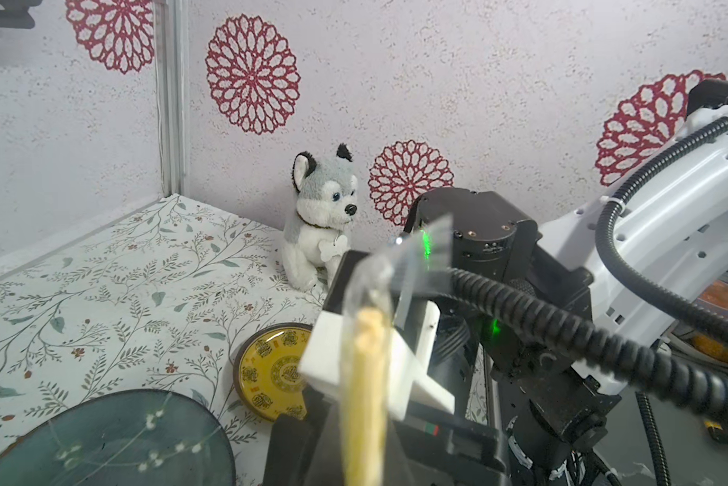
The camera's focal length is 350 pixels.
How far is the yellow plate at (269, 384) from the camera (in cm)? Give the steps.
Real span: about 13.1 cm
Opposite edges: (268, 420), (273, 325)
Apparent span = sqrt((273 - 268)^2 + (420 - 325)^2) = 95 px
Depth = focal length * real span / apparent span = 350 * 13.1 / 95 = 48.3 cm
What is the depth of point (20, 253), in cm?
55.3
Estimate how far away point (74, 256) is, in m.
0.587
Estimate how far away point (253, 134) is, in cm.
76.3
